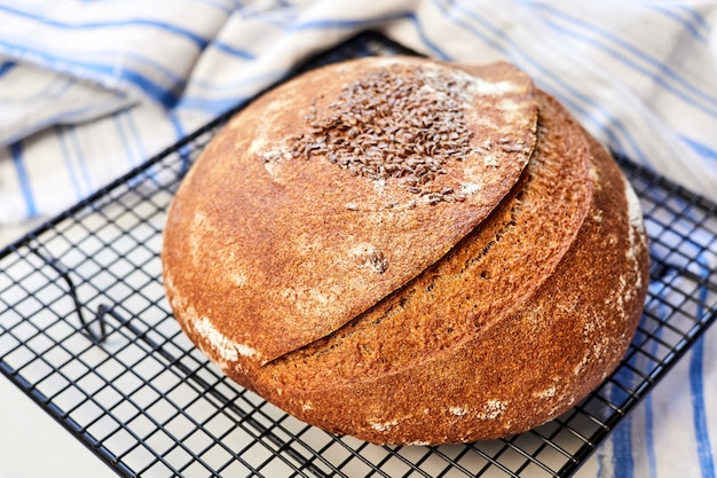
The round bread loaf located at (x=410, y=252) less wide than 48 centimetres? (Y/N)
Y
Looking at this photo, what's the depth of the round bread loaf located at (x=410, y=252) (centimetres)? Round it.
59 centimetres
